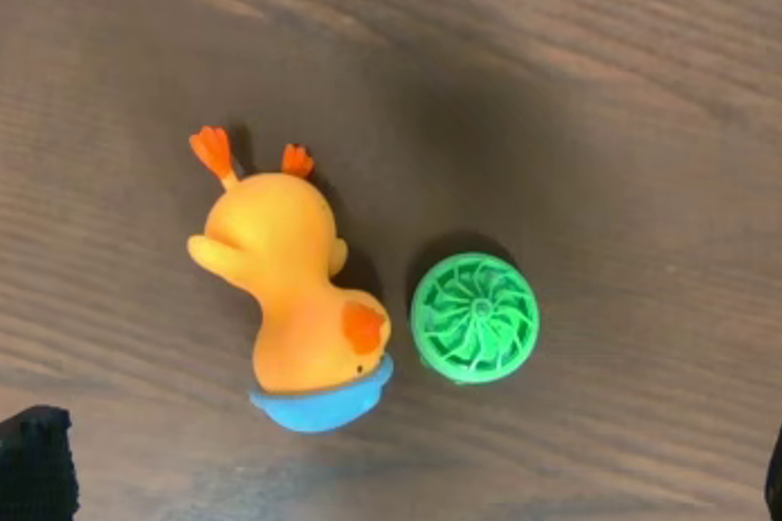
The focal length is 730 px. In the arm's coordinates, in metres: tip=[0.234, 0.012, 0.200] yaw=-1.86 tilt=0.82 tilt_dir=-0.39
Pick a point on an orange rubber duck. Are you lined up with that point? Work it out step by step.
Orange rubber duck: at (268, 245)
Where the gripper would land if lowered vertically: (348, 459)
Error right in the picture ≈ -0.035 m
Error up in the picture ≈ 0.074 m
Picture right, in the arm's axes = (cos(yaw), sin(yaw)) = (cos(-1.86), sin(-1.86)) = (-0.285, -0.958)
Picture up, in the arm's axes = (-sin(yaw), cos(yaw)) = (0.958, -0.285)
Move = error right × picture right + error up × picture up = -0.035 × (-0.285, -0.958) + 0.074 × (0.958, -0.285) = (0.081, 0.012) m
Goal = tip + move = (0.234, 0.012) + (0.081, 0.012) = (0.315, 0.024) m
Distance to move = √(0.081² + 0.012²) = 0.082 m
Lined up (within 0.02 m)? 0.082 ≥ 0.02, so no
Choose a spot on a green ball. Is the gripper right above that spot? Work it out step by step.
Green ball: at (475, 302)
Where the gripper would land if lowered vertically: (348, 459)
Error right in the picture ≈ 0.046 m
Error up in the picture ≈ 0.060 m
Picture right, in the arm's axes = (cos(yaw), sin(yaw)) = (cos(-1.86), sin(-1.86)) = (-0.285, -0.958)
Picture up, in the arm's axes = (-sin(yaw), cos(yaw)) = (0.958, -0.285)
Move = error right × picture right + error up × picture up = 0.046 × (-0.285, -0.958) + 0.060 × (0.958, -0.285) = (0.044, -0.061) m
Goal = tip + move = (0.234, 0.012) + (0.044, -0.061) = (0.278, -0.049) m
Distance to move = √(0.044² + (-0.061)²) = 0.075 m
Lined up (within 0.02 m)? 0.075 ≥ 0.02, so no
